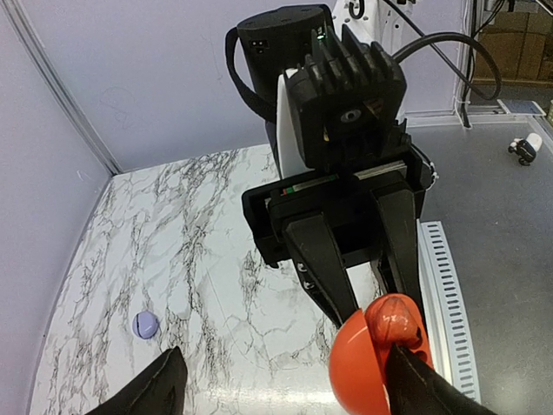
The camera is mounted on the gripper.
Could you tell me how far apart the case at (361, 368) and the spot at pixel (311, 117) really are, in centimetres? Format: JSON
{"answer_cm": 8.0}
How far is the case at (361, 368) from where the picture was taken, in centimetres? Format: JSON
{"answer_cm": 8.1}
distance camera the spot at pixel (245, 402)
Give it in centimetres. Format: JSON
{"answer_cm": 35.0}
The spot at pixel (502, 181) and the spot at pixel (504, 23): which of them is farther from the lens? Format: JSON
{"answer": "spot at pixel (504, 23)"}
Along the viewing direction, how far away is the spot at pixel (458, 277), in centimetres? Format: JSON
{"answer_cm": 38.8}
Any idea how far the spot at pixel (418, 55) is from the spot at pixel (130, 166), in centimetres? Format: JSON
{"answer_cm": 86.7}
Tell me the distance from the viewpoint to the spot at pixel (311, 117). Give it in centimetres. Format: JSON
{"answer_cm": 8.6}
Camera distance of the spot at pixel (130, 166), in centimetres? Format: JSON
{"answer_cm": 85.8}
